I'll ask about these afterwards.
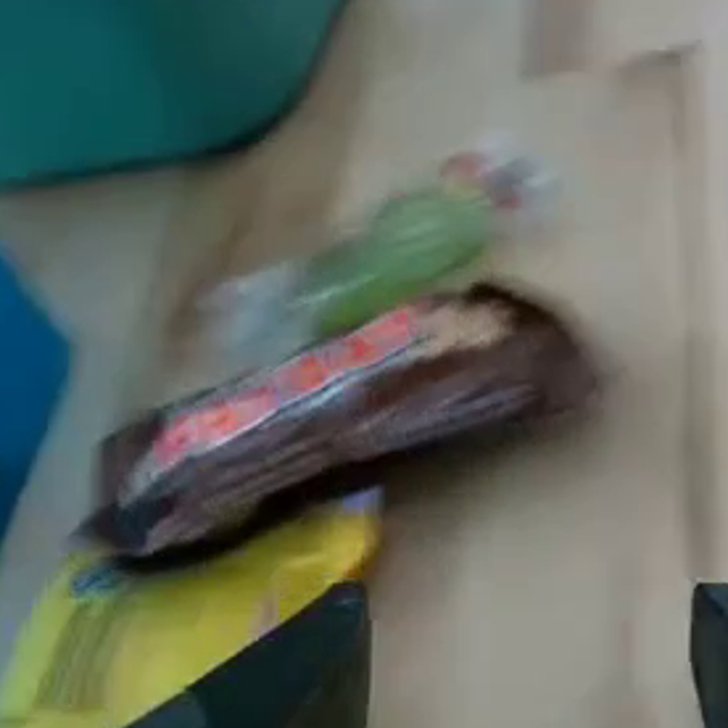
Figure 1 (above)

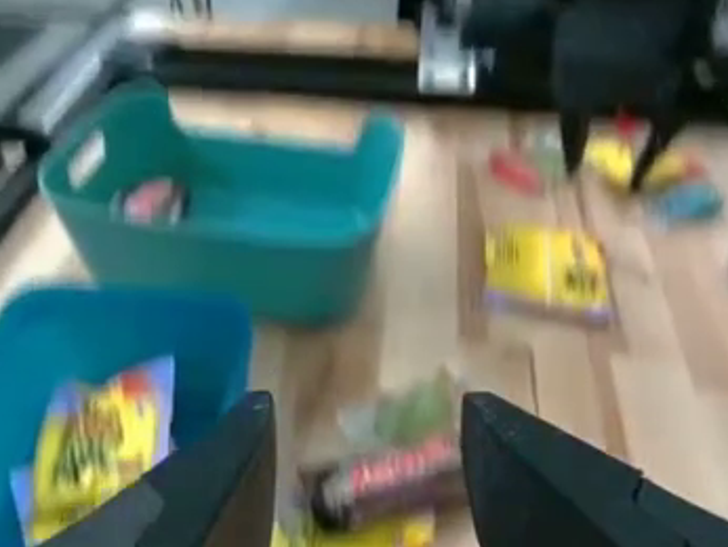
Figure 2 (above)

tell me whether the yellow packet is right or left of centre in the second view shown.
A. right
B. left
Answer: A. right
